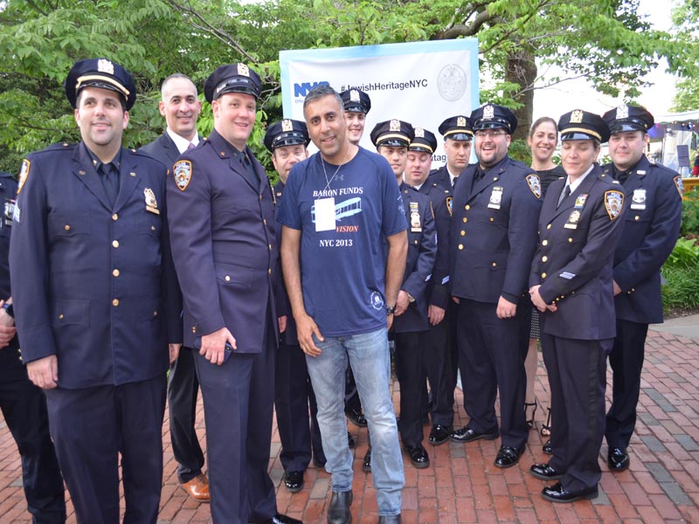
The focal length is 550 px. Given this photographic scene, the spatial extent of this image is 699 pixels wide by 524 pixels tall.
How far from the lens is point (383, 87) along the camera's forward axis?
546 cm

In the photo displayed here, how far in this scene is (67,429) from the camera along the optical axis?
96.0 inches

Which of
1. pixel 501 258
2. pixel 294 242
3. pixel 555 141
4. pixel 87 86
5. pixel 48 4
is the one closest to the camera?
pixel 87 86

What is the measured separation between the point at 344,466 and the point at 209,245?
1512 millimetres

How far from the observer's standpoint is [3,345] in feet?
8.85

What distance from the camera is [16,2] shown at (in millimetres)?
5676

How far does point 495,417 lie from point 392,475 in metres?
1.42

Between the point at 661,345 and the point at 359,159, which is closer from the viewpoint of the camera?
the point at 359,159

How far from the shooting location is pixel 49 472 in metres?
2.97

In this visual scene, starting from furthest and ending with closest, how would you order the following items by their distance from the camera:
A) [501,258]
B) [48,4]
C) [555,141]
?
[48,4] → [555,141] → [501,258]

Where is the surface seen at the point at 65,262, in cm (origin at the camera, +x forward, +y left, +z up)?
(241, 123, 0)

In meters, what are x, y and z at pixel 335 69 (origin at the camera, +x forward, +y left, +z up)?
(5.48, 0.13, 1.90)

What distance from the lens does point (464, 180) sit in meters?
3.91

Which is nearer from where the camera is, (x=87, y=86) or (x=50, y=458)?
(x=87, y=86)

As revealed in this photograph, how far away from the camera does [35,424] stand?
2928 mm

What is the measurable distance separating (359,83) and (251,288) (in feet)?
11.2

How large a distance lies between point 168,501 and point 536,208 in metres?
2.97

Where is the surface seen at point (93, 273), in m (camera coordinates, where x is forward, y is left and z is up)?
(2.42, 1.12, -0.05)

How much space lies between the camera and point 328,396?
3051 millimetres

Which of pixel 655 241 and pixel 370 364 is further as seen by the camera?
pixel 655 241

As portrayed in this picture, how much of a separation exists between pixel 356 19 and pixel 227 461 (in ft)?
14.7

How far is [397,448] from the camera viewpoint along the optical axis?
2.98 m

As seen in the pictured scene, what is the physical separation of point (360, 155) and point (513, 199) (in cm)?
119
